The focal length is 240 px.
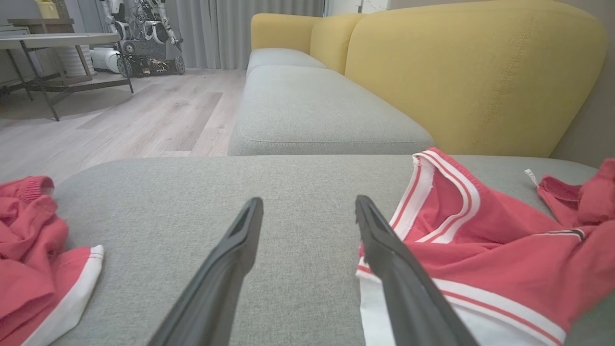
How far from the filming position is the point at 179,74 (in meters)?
2.77

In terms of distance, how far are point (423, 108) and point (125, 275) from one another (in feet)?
2.73

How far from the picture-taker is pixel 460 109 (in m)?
0.61

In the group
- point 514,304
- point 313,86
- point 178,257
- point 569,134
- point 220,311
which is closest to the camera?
point 220,311

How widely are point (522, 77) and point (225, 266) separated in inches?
27.88

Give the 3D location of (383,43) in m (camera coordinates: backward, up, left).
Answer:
(-1.008, 0.610, -0.329)

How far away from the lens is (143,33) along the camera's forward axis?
101.58 inches

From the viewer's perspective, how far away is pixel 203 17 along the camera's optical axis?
2937 millimetres

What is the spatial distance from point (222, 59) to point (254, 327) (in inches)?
148.19

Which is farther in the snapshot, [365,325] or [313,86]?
[313,86]

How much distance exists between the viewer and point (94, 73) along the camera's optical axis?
249.5cm

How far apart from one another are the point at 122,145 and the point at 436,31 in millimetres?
1447

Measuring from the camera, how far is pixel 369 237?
8.5cm

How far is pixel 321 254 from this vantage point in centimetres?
22.0

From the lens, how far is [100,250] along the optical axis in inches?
7.97

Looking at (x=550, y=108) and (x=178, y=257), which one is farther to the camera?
(x=550, y=108)

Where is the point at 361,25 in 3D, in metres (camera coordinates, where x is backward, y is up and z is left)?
(-1.250, 0.858, -0.293)

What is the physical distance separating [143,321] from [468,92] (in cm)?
75.3

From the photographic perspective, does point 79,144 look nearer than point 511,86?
No

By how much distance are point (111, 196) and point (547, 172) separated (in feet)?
2.31

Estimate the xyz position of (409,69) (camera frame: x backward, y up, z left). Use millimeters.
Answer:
(-820, 404, -361)

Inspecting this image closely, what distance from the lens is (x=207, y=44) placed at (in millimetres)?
3112

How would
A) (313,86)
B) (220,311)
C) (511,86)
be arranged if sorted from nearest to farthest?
(220,311)
(511,86)
(313,86)
